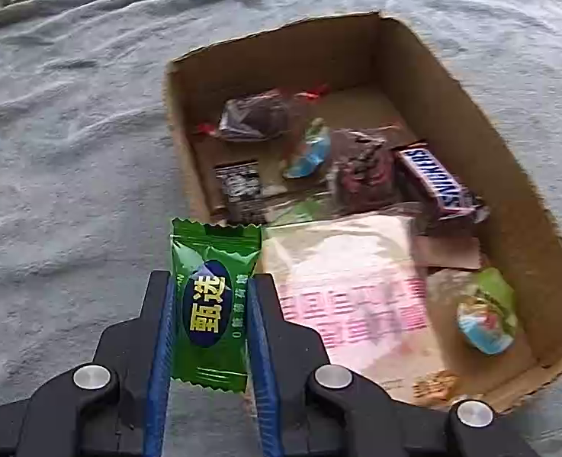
1. Pixel (x=518, y=9) is how far from the camera?
41.5 centimetres
2. What's the depth of pixel (x=116, y=224) in this frame?
29.3 centimetres
3. What's the distance from my viewpoint to pixel (x=88, y=340)?
25.2 centimetres
4. Tell me the distance from the camera to pixel (x=298, y=70).
32.2 centimetres
5. Give the 3D distance separating pixel (x=116, y=224) and pixel (x=139, y=173).
4.3 centimetres
6. depth of pixel (x=1, y=22)
41.9 centimetres
7. Pixel (x=139, y=255) is how far from the camera?
28.2 centimetres
